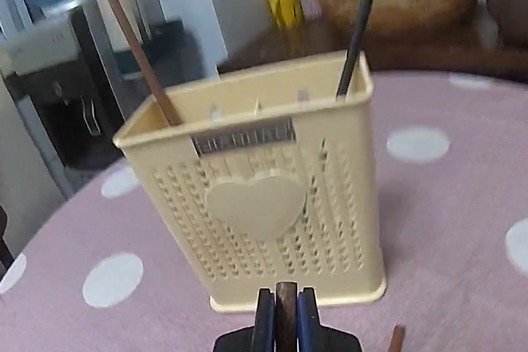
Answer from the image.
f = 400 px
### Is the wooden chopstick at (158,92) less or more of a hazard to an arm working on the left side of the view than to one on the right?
More

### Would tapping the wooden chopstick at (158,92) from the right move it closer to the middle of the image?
No

